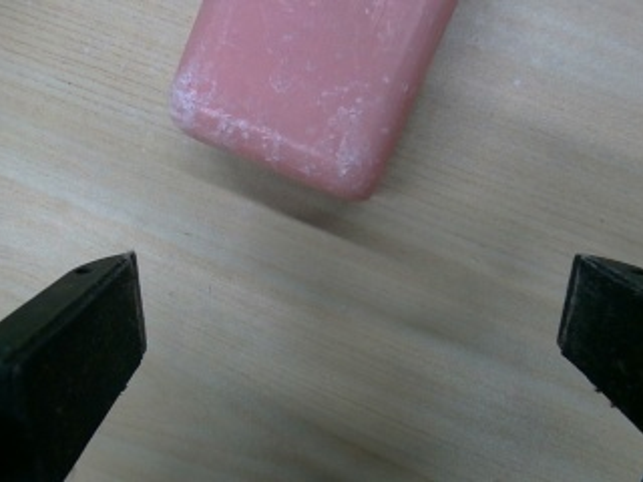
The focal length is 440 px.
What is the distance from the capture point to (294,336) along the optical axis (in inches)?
5.18

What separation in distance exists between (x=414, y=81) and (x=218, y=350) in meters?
0.10

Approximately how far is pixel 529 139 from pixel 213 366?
113mm

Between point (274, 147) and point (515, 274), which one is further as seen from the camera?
point (515, 274)

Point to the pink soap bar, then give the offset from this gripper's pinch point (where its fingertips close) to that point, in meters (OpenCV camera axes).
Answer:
(316, 85), offset (-0.008, -0.041, -0.020)

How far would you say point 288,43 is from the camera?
9.2cm

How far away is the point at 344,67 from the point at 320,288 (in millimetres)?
63

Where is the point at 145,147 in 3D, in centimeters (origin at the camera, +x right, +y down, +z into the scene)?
(-5.3, -2.8, 12.9)

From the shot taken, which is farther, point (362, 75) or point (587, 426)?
point (587, 426)

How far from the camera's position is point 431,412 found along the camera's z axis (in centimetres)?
13.0

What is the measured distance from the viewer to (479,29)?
0.384 feet

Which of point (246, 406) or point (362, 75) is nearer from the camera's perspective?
point (362, 75)

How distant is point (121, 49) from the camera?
0.13 m

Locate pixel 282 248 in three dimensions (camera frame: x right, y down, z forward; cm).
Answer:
(-1.2, 0.2, 12.9)

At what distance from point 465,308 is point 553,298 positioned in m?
0.02

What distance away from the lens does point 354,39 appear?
0.09 m

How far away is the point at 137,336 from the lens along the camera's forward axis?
8.9 cm

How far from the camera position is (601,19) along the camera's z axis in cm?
11.4
